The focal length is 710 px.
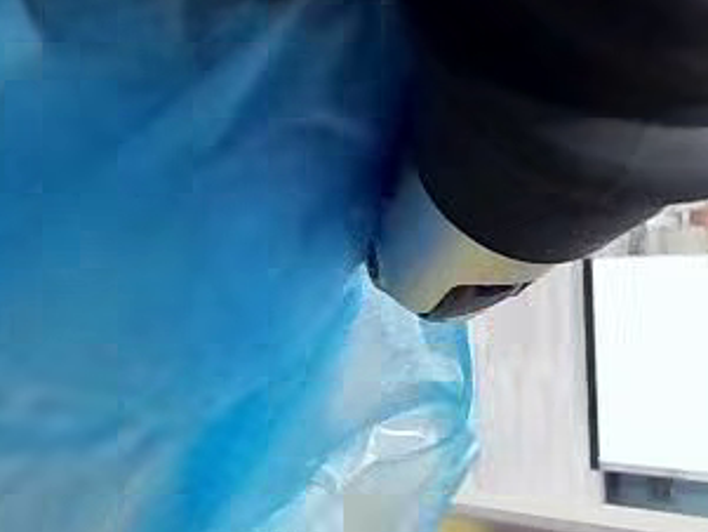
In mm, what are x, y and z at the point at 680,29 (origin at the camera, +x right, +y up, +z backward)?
(25, 18, -51)

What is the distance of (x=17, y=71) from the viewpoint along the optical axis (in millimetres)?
104

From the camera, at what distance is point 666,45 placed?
0.05m

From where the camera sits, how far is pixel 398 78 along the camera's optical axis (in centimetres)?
9.1

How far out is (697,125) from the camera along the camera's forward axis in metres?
0.07

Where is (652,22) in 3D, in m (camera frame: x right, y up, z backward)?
(0.023, 0.019, -0.052)

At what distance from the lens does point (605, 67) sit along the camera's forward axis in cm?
5.7

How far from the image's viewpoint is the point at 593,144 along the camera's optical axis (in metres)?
0.07

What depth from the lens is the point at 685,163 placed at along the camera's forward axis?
0.235 ft

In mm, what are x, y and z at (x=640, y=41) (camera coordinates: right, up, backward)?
(23, 18, -53)

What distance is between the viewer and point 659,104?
0.06 m

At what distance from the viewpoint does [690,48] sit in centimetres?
5.2
